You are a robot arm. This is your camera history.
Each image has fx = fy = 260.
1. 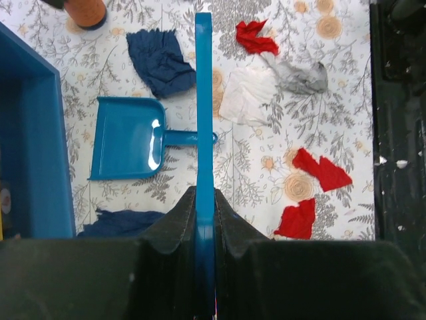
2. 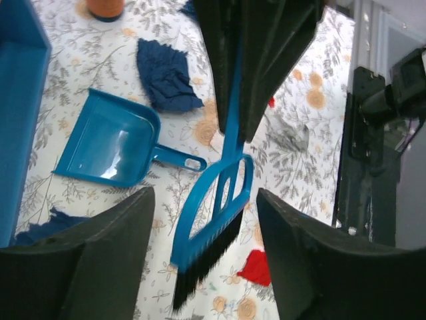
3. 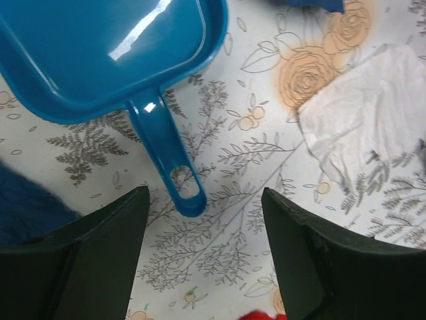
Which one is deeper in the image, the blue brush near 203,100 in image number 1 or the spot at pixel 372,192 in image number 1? spot at pixel 372,192 in image number 1
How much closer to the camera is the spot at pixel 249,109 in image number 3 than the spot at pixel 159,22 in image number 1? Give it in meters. 0.25
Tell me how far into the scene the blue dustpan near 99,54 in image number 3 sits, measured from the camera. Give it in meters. 0.15
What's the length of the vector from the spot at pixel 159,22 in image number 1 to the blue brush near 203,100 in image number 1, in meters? 0.36
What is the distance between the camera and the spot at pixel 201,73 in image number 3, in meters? 0.16
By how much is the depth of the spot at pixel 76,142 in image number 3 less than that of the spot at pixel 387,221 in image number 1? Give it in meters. 0.20
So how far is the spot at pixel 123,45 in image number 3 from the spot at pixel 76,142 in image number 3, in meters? 0.06
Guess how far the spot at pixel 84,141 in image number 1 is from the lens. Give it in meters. 0.39
